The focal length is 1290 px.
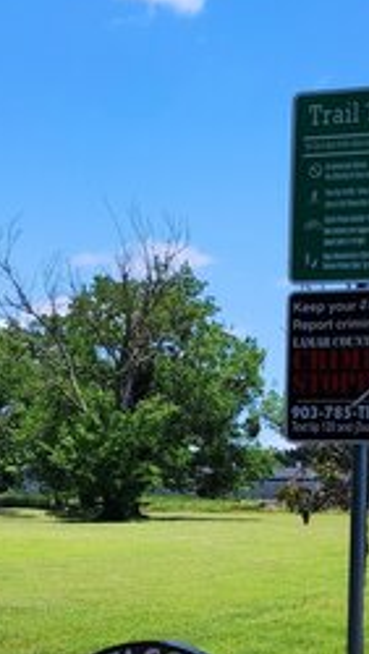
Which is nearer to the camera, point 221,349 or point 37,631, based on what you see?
point 37,631

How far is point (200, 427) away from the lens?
71.0m

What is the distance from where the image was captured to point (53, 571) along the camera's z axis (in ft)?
75.2

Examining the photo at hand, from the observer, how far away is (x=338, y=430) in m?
5.48

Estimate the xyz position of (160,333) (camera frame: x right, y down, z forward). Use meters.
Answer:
(-1.32, 0.41, 73.89)

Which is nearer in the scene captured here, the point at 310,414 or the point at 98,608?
the point at 310,414

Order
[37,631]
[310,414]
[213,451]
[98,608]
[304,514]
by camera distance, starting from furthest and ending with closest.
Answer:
[213,451]
[98,608]
[37,631]
[304,514]
[310,414]

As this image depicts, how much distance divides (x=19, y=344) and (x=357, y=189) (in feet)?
219

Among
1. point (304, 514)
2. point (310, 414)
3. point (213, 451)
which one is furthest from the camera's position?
point (213, 451)

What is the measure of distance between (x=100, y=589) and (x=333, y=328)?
1426cm

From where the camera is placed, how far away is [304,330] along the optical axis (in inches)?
220

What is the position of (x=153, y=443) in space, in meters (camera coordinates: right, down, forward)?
(-1.53, 5.63, 62.53)

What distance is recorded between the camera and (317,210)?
219 inches

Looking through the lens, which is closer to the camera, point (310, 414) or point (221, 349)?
point (310, 414)

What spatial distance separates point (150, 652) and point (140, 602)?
1309cm

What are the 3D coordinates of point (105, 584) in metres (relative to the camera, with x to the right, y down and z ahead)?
(-1.26, 4.07, 20.22)

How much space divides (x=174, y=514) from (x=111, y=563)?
4386 cm

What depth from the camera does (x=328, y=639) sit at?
13.2 m

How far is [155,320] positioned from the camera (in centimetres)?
7280

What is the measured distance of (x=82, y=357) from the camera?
71358mm

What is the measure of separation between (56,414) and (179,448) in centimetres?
703

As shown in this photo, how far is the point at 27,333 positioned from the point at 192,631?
57744 mm

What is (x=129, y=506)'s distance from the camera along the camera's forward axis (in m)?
60.9
